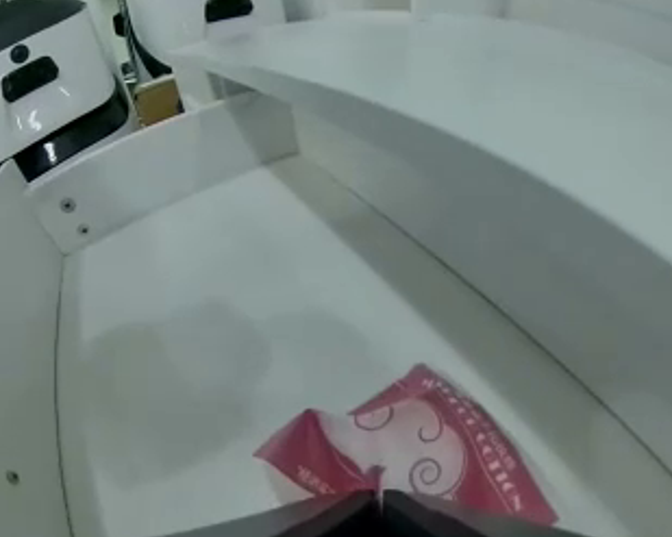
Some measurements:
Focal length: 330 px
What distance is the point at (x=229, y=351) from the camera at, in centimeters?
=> 19.7
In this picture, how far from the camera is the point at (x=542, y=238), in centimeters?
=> 6.5
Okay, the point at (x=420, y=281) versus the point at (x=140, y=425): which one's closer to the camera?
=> point at (x=140, y=425)
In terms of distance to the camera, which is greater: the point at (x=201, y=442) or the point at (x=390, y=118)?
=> point at (x=201, y=442)
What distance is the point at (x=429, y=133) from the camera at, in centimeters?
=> 8.7
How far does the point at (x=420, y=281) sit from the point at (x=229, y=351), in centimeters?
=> 13.5
